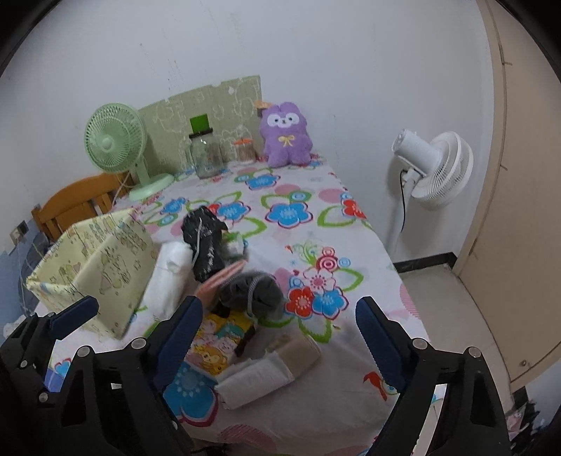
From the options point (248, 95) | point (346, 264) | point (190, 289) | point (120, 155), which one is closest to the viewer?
point (190, 289)

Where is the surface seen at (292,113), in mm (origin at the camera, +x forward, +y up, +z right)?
(556, 371, 40)

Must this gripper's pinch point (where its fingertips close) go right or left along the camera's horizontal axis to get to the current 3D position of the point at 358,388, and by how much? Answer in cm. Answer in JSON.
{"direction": "right", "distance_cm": 6.6}

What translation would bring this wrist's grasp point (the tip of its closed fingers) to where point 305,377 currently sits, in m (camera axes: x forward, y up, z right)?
(0.029, -0.082, 0.022)

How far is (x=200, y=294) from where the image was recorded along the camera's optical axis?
176 millimetres

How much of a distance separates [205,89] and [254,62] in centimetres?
18.1

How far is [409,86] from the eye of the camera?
52.4 cm

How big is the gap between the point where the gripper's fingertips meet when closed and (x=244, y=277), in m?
0.07

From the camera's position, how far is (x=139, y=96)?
1.691 feet

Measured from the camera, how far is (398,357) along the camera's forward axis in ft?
0.21

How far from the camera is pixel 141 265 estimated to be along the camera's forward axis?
25.5cm

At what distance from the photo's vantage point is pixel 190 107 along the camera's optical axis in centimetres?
57.6

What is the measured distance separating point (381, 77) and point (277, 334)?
0.80m

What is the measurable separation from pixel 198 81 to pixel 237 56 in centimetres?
14.9

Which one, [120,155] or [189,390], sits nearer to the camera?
[189,390]

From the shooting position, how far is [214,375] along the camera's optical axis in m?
0.14

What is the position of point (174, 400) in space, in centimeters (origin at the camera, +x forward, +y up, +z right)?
(14.2, -14.8, -9.7)

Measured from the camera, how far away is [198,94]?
55.2cm

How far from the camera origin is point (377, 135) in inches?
25.73

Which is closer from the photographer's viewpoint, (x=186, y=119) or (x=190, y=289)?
(x=190, y=289)

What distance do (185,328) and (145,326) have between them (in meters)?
0.18

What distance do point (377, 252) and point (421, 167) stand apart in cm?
48.6

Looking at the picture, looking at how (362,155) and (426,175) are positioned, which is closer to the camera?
(426,175)

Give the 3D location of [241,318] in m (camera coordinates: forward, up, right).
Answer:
(0.188, -0.072, -0.034)

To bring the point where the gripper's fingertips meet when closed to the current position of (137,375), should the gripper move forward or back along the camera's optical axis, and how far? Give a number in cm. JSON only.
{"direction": "back", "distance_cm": 7.5}

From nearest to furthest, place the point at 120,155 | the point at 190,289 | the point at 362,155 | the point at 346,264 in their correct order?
the point at 190,289 < the point at 346,264 < the point at 120,155 < the point at 362,155

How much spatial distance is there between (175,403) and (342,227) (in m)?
0.31
